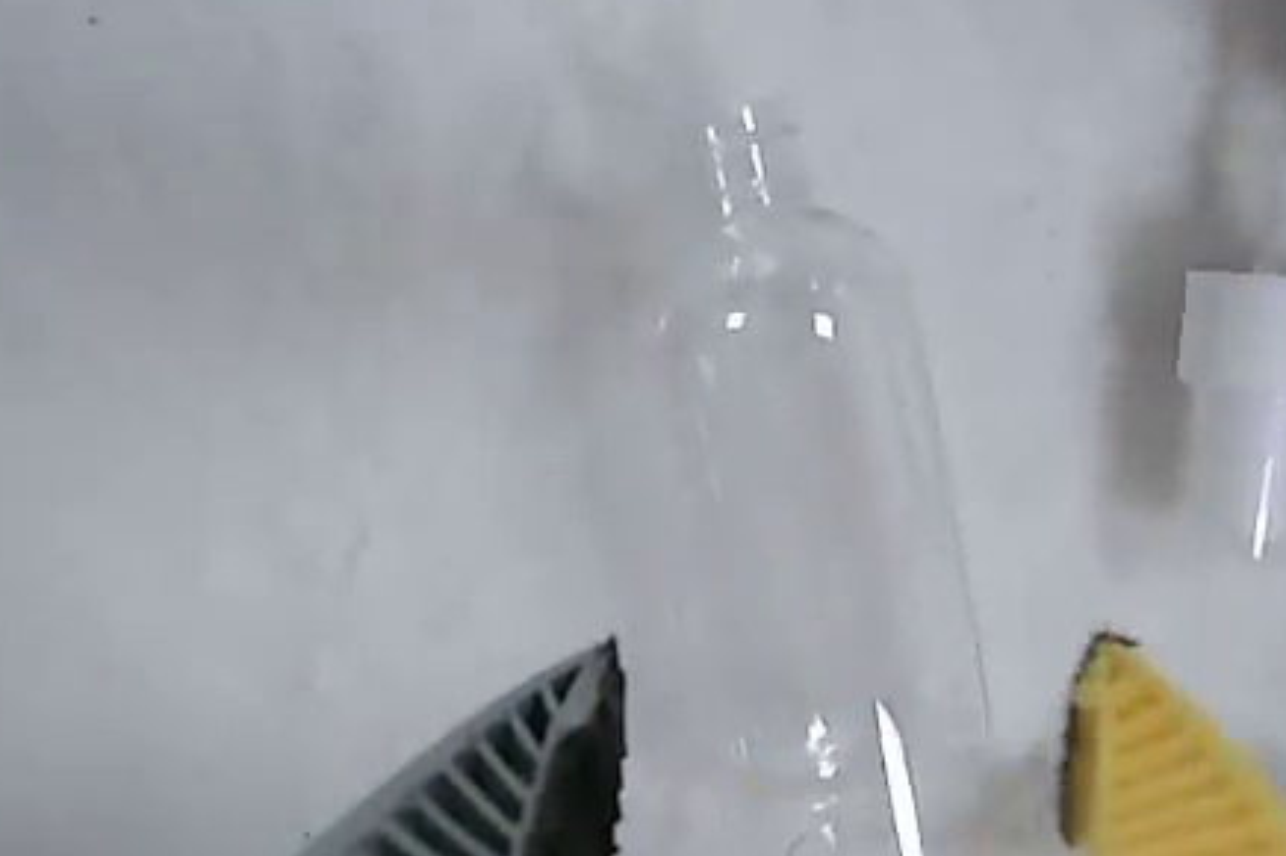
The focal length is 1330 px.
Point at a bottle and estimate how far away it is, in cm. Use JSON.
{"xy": [824, 683], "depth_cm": 21.6}
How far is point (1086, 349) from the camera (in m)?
0.209
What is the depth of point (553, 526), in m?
0.212
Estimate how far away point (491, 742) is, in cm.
11.3
